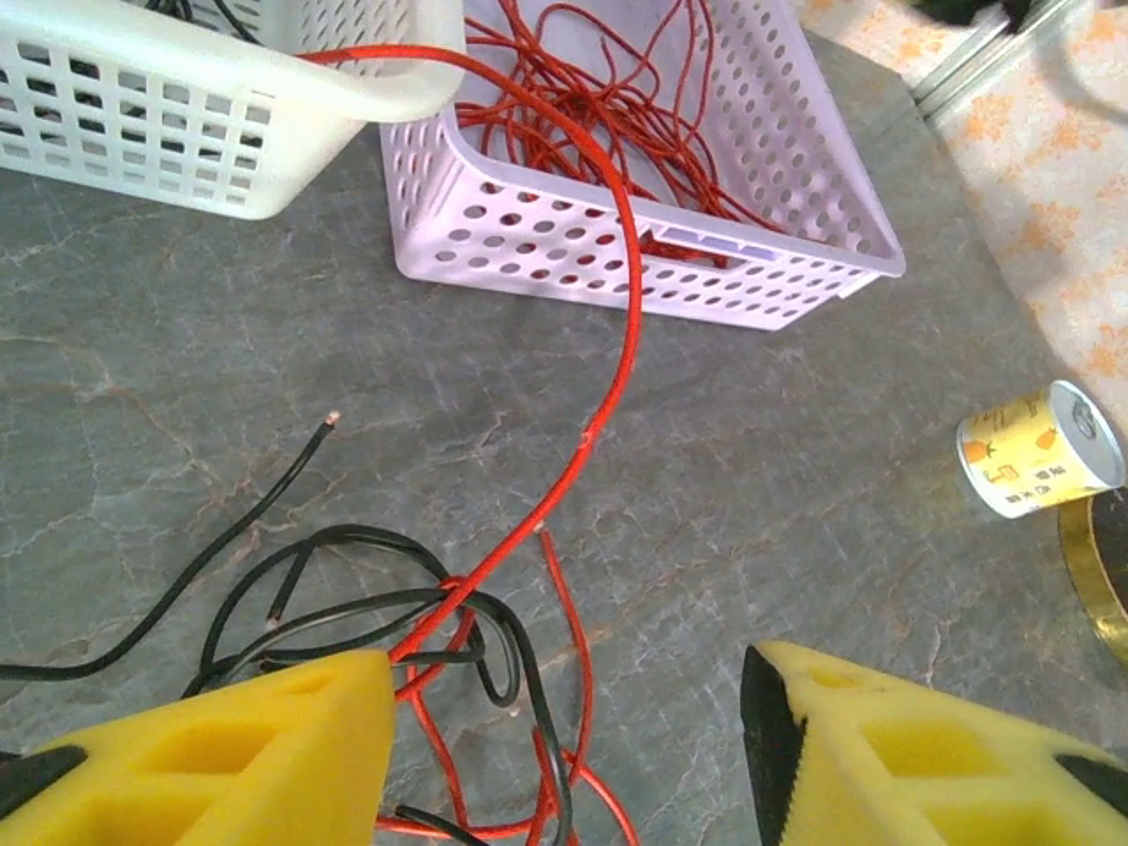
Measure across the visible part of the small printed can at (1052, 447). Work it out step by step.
Real size ≈ 10.1 cm
Edges: (970, 482), (1110, 424)
Apparent size = sqrt((1110 - 970)^2 + (482 - 424)^2) = 152 px
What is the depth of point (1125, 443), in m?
0.605
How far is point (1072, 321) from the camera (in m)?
0.647
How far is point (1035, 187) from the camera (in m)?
0.678
